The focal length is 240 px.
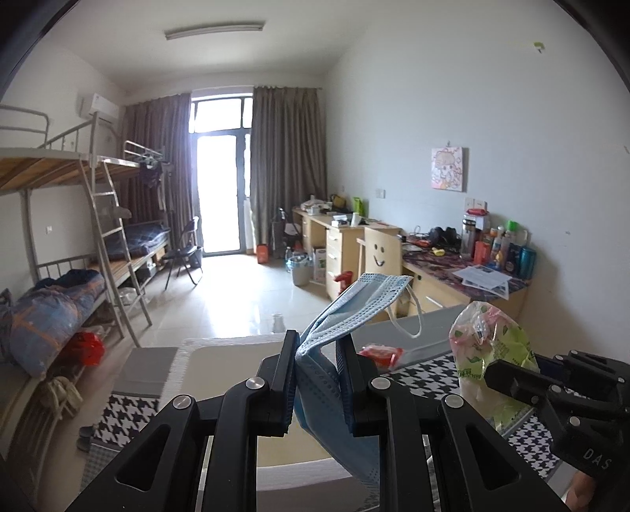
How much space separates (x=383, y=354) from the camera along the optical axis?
0.430 m

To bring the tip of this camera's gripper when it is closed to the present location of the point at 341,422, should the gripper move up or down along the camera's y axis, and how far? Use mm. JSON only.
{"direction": "down", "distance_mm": 28}

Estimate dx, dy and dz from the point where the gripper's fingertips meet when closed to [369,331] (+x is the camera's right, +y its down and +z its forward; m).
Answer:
(0.123, 0.097, 0.417)

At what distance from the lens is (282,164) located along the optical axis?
131.87 inches

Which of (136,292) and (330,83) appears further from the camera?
(330,83)

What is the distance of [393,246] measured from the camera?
3.614 feet

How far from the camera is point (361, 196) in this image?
8.483 feet

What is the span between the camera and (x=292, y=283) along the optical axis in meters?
2.696

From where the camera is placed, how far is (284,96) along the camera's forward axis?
2.978m

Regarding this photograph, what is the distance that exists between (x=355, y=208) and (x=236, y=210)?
1923 mm

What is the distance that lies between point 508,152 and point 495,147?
9.1 centimetres

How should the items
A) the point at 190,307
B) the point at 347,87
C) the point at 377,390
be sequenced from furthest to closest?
the point at 347,87 → the point at 190,307 → the point at 377,390

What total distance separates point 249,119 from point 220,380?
12.839 ft

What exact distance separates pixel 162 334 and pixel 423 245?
6.673 ft

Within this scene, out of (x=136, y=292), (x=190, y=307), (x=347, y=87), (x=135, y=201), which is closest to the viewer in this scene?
(x=136, y=292)

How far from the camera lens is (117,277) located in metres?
1.482

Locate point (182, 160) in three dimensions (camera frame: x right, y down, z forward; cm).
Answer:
(-194.9, -166.3, 285.6)

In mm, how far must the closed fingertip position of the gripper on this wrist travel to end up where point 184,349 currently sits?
178

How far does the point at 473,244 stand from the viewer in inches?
42.98

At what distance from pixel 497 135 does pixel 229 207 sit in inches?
137.41

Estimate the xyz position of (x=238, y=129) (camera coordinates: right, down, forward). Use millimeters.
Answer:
(-1203, -2224, 3105)

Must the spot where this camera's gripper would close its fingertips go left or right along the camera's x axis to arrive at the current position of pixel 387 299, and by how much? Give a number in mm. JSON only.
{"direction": "right", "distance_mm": 35}

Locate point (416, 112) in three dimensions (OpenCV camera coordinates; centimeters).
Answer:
(77.8, -125.8, 146.5)

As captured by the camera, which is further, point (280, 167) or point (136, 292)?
point (280, 167)

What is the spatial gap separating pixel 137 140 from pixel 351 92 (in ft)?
10.344

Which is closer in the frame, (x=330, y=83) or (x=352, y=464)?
(x=352, y=464)

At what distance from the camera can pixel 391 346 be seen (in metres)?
0.487
